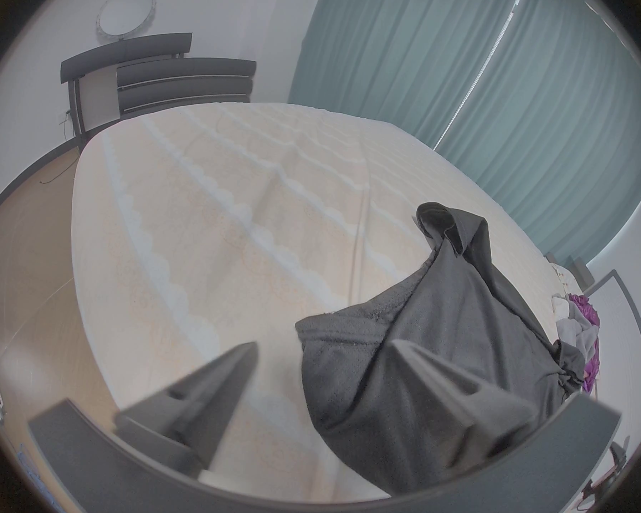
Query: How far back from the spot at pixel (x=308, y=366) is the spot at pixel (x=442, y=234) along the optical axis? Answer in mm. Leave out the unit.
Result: 109
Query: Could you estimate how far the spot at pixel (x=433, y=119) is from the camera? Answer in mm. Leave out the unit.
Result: 1036
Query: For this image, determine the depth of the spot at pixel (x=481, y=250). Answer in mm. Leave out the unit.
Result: 199
